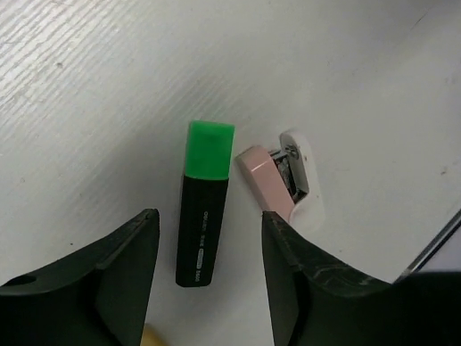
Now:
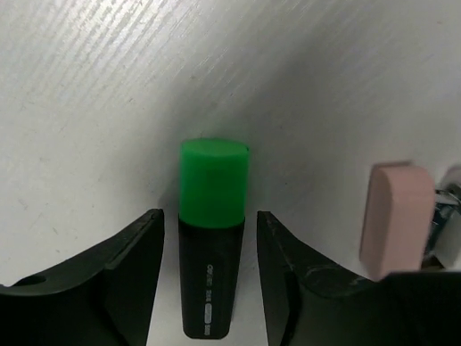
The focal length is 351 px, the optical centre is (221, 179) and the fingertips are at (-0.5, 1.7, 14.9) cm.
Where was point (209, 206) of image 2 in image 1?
[208, 162]
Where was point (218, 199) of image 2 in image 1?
[214, 157]
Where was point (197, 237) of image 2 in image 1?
[197, 187]
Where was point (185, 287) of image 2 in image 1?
[183, 233]
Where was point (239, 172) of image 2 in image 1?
[227, 139]
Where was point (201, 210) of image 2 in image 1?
[202, 167]
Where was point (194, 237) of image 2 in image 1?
[195, 187]
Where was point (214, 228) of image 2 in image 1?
[212, 180]
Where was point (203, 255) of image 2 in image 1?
[201, 202]
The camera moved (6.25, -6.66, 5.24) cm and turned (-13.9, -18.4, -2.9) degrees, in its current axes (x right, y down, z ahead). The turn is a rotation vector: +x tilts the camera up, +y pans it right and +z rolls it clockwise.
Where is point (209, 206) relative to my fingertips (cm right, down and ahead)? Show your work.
In image 1: (208, 162)
Lens distortion: small
With the camera's turn undone = (208, 162) rotated by (13.9, 18.4, 2.9) degrees = (329, 73)
Parallax in y = 73 - 206 = -133 px
Pixels from centre = 73 - 179 = -106 px
Depth = (focal length · move down - pixels from centre · move ahead) / parallax = (351 · (-6.66) - (-106) · 5.24) / (-133) = (-2337.66 - (-555.44)) / (-133) = -1782.22 / (-133) = 13.4 cm
Right of the camera = (x - centre x) · depth / focal length = (209 - 221) · 13.4 / 351 = -0.5 cm
Down from the camera = (y - centre y) · depth / focal length = (206 - 179) · 13.4 / 351 = 1.0 cm
Offset = (right, down, depth) - fingertips = (-0.5, 1.0, 13.4) - (-0.5, 1.7, 14.9) = (0.0, -0.7, -1.5) cm
If I closed now, would that point be between the fingertips? maybe
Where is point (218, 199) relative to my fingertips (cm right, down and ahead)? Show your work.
In image 1: (214, 157)
Lens distortion: small
With the camera's turn undone = (214, 157) rotated by (13.9, 18.4, 2.9) degrees = (337, 67)
Parallax in y = 67 - 199 = -132 px
Pixels from centre = 67 - 179 = -112 px
Depth = (focal length · move down - pixels from centre · move ahead) / parallax = (351 · (-6.66) - (-112) · 5.24) / (-132) = (-2337.66 - (-586.88)) / (-132) = -1750.78 / (-132) = 13.3 cm
Right of the camera = (x - centre x) · depth / focal length = (218 - 221) · 13.3 / 351 = -0.1 cm
Down from the camera = (y - centre y) · depth / focal length = (199 - 179) · 13.3 / 351 = 0.8 cm
Offset = (right, down, depth) - fingertips = (-0.1, 0.8, 13.3) - (-0.5, 1.7, 14.9) = (0.4, -0.9, -1.6) cm
If I closed now, would that point be between the fingertips? no
